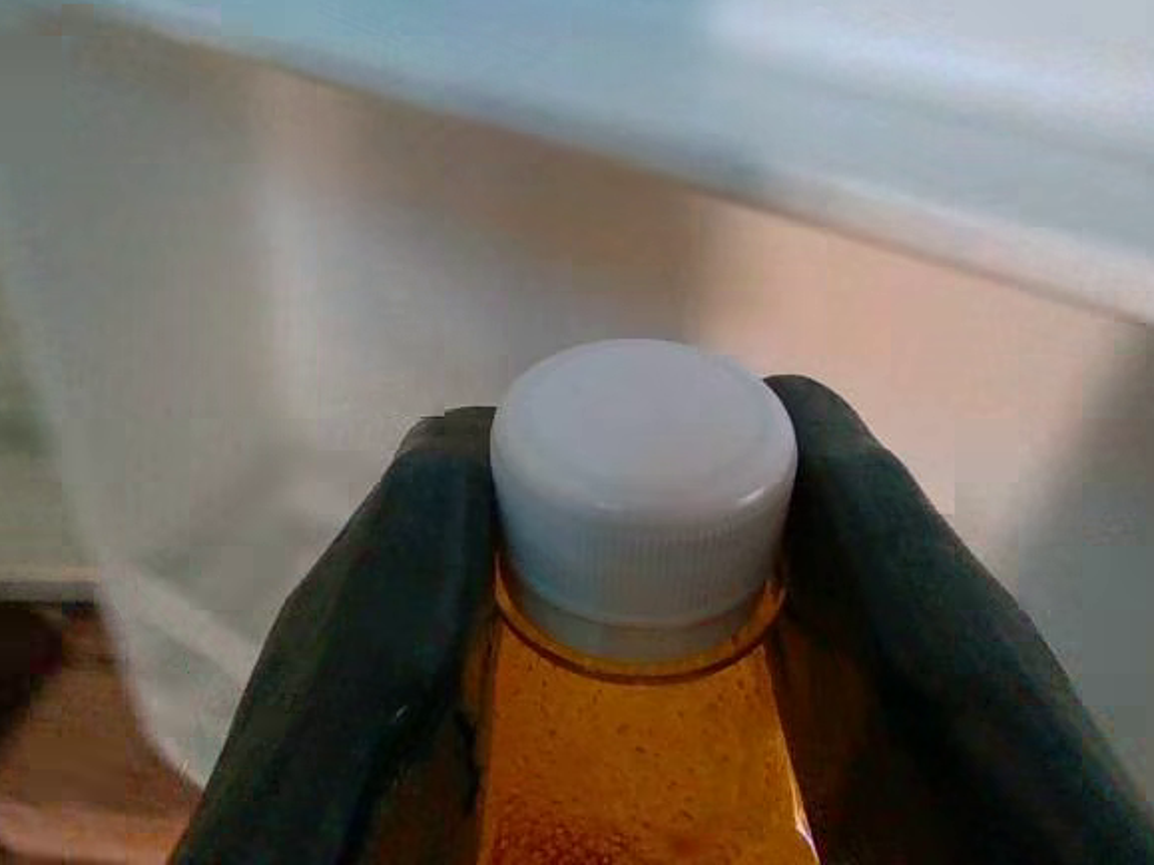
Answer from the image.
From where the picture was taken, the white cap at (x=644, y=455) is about 7 cm away.
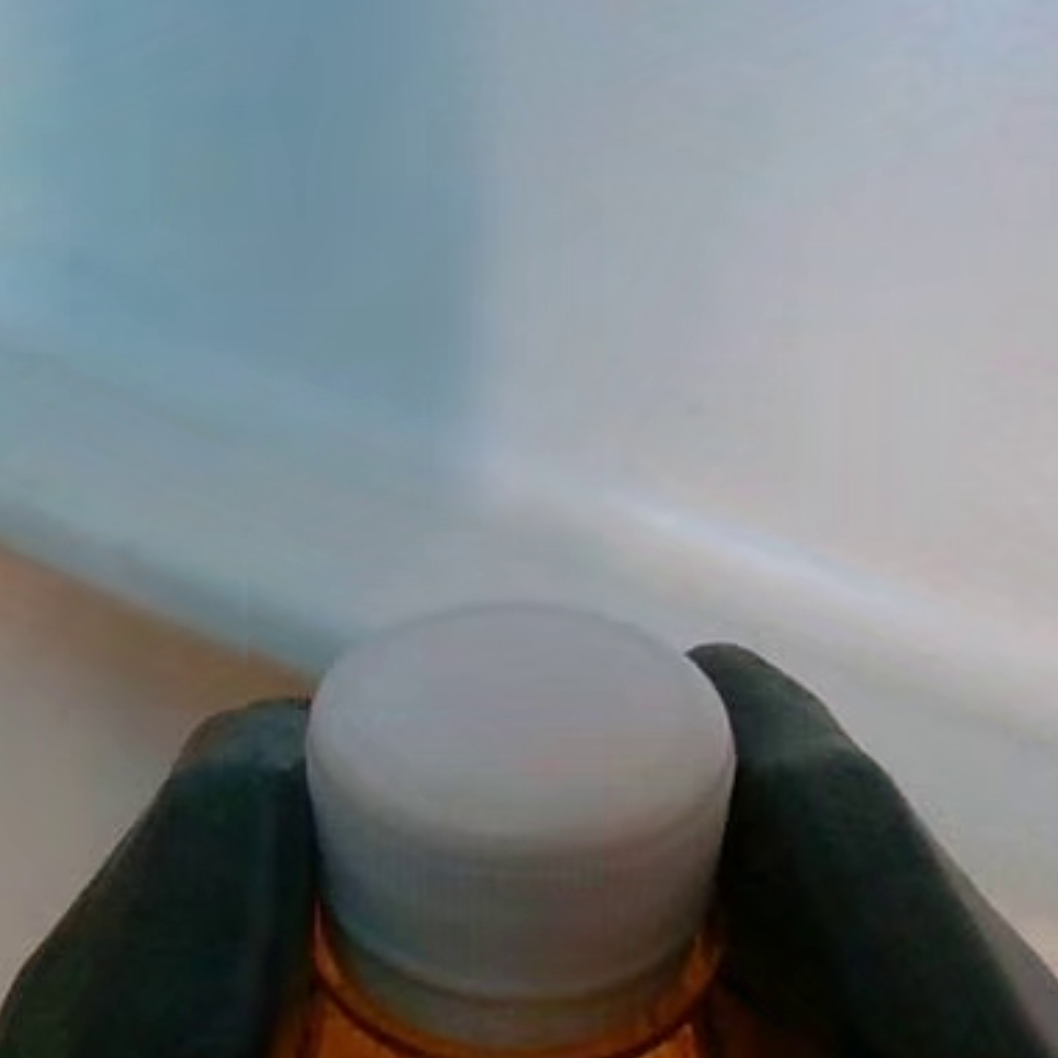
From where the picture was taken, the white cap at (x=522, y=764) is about 7 cm away.
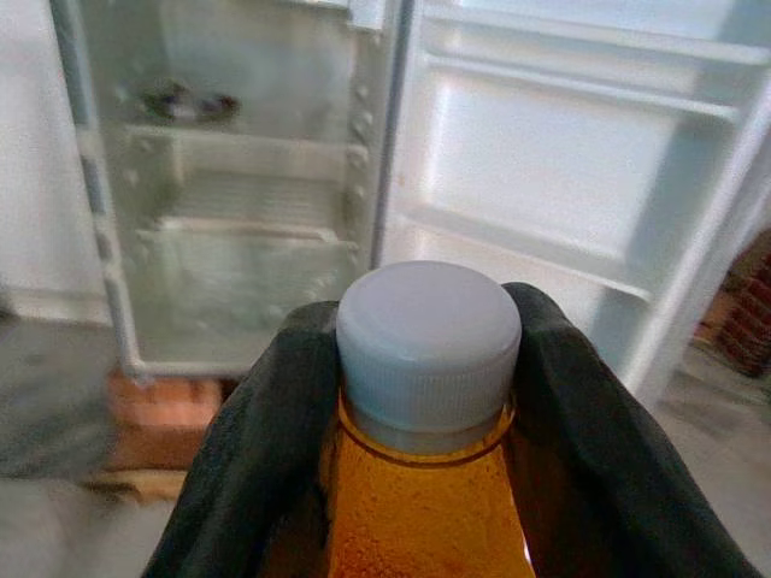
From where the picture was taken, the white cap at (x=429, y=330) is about 7 cm away.
